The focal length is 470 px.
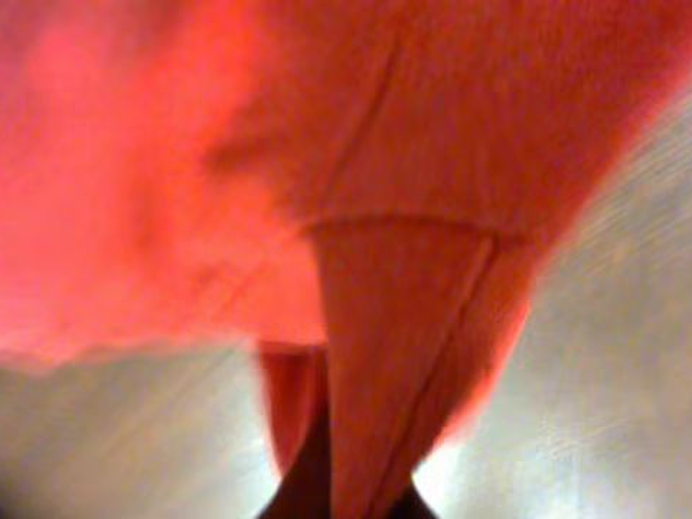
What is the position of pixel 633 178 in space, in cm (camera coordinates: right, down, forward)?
(7.2, -2.0, 11.5)

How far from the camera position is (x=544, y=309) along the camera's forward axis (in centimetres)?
13.8

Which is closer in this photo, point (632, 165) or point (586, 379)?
point (632, 165)

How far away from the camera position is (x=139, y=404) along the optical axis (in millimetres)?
198

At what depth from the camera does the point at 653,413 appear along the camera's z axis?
0.147 m

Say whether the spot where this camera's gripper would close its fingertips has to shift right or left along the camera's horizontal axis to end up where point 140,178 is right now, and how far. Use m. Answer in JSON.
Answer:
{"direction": "left", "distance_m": 0.066}

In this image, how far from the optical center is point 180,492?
0.731ft

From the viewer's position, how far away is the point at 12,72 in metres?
0.142

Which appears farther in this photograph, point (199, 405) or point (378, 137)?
point (199, 405)

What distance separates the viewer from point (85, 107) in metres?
0.143

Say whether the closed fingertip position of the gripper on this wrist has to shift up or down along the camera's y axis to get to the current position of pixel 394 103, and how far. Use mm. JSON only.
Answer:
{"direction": "up", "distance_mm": 75}

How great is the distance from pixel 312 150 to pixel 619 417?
0.427 ft

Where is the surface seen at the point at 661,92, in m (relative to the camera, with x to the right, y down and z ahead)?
(0.073, -0.038, 0.106)

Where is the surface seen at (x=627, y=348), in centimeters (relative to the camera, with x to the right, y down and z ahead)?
(8.5, 2.7, 13.8)

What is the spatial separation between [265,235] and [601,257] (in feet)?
0.322

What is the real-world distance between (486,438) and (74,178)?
16.8 centimetres

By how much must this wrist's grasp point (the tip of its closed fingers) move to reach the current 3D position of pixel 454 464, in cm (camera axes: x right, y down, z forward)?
(4.1, 4.4, 8.1)

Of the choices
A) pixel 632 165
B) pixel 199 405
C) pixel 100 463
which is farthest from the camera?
pixel 100 463

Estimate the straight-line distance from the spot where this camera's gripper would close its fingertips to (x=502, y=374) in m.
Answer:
0.076

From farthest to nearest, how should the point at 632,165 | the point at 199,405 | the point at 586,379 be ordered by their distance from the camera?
the point at 199,405 → the point at 586,379 → the point at 632,165

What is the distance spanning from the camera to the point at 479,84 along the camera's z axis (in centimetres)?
11.5

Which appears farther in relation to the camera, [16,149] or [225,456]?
[225,456]

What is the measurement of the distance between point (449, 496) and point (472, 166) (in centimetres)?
13.4

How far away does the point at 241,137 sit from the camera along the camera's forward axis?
13.6 centimetres

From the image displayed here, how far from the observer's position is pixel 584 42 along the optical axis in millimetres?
105

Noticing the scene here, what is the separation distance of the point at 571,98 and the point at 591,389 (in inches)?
3.60

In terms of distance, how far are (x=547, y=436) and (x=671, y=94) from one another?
0.114m
